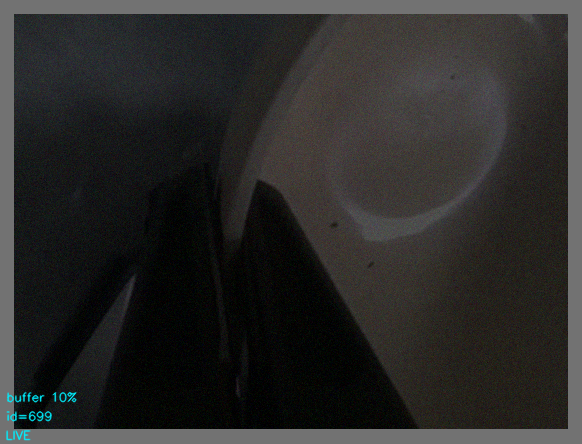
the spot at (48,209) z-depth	67 centimetres
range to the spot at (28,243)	67 centimetres
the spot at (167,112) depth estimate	70 centimetres
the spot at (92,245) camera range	70 centimetres
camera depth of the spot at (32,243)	67 centimetres
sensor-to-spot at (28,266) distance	67 centimetres
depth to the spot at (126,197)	70 centimetres
